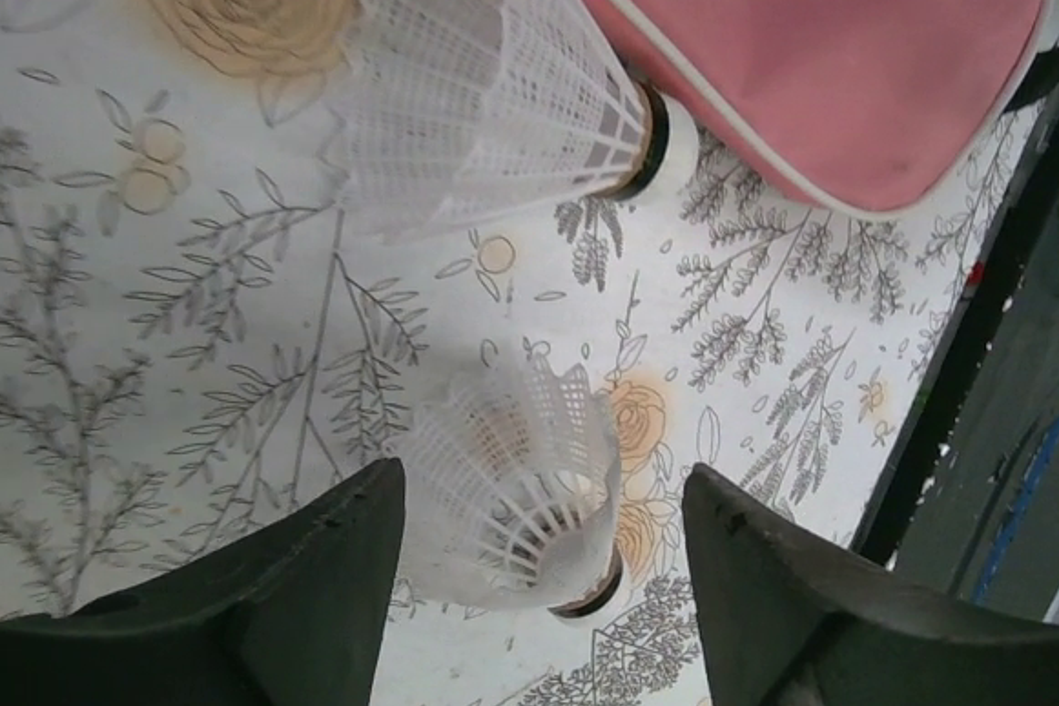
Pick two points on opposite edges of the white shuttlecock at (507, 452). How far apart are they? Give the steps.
True size ~ 7.7 cm
Opposite edges: (504, 321), (512, 607)
Size in pixels = sqrt((512 - 504)**2 + (607 - 321)**2) = 286 px
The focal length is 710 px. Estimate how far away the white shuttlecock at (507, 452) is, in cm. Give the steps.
Depth = focal length * true size / size in pixels = 710 * 7.7 / 286 = 19.1 cm
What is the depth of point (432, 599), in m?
0.199
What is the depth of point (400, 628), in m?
0.200
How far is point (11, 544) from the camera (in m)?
0.155
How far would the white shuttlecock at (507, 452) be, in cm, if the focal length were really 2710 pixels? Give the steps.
Depth = focal length * true size / size in pixels = 2710 * 7.7 / 286 = 73.0 cm
